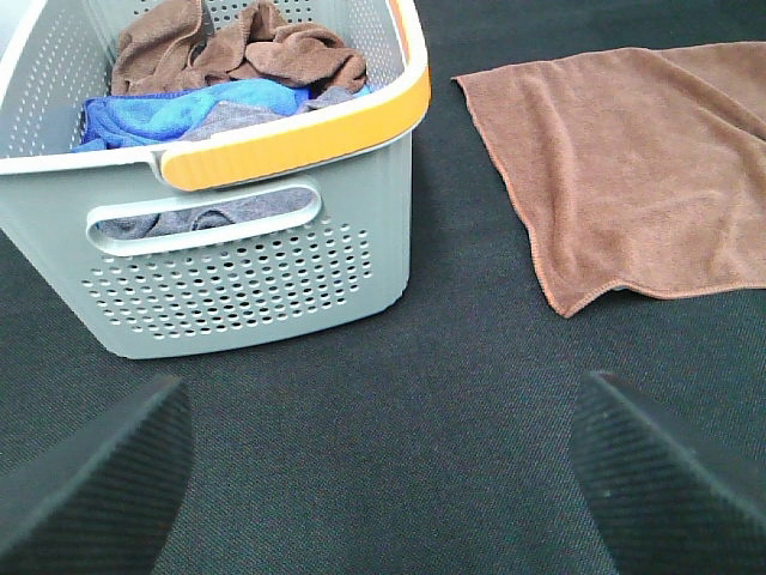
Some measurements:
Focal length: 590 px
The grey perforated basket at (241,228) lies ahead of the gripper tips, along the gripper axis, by 0.216 meters.
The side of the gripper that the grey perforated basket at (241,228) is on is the left.
